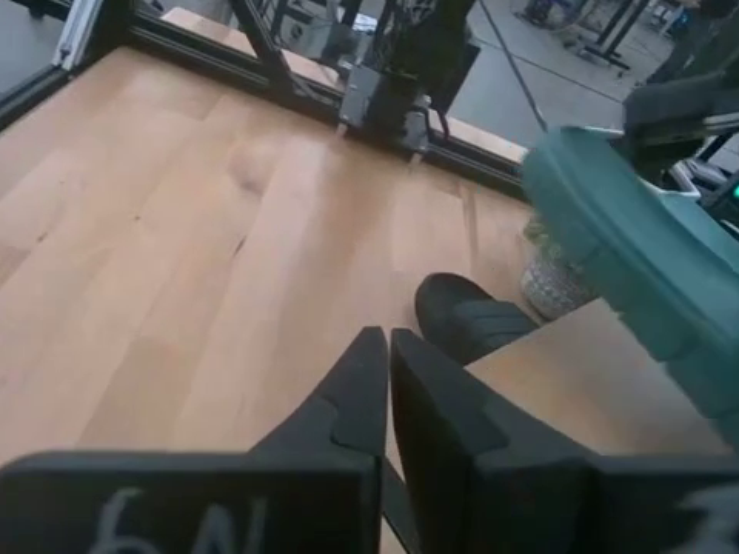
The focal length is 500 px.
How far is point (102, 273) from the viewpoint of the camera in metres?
0.360

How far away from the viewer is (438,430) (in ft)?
0.217

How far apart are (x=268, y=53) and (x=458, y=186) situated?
0.304m

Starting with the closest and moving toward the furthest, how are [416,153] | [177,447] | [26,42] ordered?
[177,447] → [416,153] → [26,42]

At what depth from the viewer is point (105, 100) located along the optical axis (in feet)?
1.695

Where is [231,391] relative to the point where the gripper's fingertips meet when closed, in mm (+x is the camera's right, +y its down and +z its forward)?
(-98, 60, 226)

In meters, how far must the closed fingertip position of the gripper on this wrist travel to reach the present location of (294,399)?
0.258

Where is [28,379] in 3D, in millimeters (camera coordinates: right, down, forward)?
(-206, 62, 285)

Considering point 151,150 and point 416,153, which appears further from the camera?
point 416,153

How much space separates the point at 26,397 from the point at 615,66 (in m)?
6.629

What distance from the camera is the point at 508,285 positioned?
0.564 meters

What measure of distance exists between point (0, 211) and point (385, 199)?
1.256ft

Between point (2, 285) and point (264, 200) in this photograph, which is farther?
point (264, 200)

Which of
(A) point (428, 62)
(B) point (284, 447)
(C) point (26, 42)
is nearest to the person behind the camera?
(B) point (284, 447)

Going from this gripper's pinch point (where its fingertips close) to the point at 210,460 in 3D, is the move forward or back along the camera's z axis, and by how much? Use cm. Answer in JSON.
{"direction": "back", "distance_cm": 7.4}

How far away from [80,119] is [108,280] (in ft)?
0.737

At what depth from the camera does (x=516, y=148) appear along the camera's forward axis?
2.839 feet

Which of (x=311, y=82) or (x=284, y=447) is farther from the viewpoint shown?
(x=311, y=82)

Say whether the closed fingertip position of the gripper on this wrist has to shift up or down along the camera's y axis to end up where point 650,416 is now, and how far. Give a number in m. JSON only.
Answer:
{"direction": "down", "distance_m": 0.049}

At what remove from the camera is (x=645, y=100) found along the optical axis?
0.234 meters

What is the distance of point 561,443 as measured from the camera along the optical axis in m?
0.062

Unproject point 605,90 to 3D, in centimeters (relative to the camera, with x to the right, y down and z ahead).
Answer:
(234.9, -186.9, 509.0)

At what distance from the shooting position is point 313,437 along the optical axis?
60mm

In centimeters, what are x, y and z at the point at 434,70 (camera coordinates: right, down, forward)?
(7.8, -25.1, 60.6)

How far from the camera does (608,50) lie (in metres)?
5.624

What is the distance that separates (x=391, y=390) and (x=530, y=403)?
156 mm

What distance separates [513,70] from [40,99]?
15.366ft
